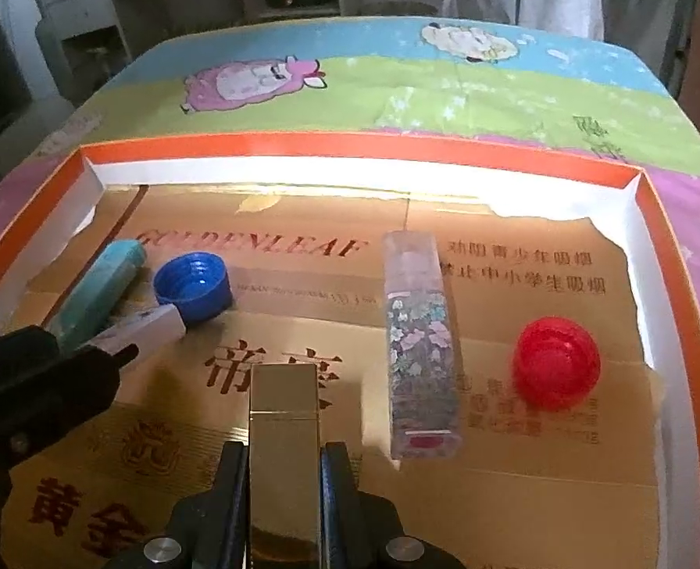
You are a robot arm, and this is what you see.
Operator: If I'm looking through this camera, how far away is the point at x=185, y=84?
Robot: 36.9 centimetres.
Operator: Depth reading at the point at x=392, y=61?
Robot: 35.5 centimetres.
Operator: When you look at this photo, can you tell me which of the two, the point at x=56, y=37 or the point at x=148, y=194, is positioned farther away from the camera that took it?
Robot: The point at x=56, y=37.
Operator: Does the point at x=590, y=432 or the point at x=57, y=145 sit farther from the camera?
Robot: The point at x=57, y=145.
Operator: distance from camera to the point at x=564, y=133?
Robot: 27.6 centimetres.
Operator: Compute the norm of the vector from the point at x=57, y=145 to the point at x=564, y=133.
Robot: 36.8 centimetres.
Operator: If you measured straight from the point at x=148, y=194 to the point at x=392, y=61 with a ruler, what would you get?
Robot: 22.1 centimetres.
